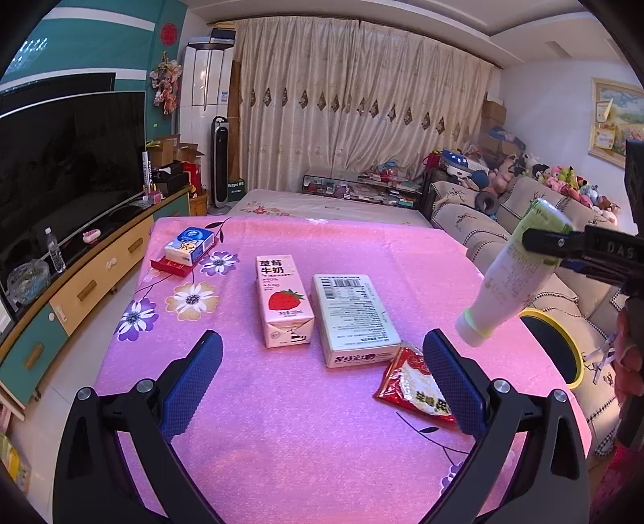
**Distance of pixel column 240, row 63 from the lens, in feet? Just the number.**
6.5

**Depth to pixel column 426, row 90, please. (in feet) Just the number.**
6.7

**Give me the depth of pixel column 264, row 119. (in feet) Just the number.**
7.7

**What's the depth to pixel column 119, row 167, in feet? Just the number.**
4.0

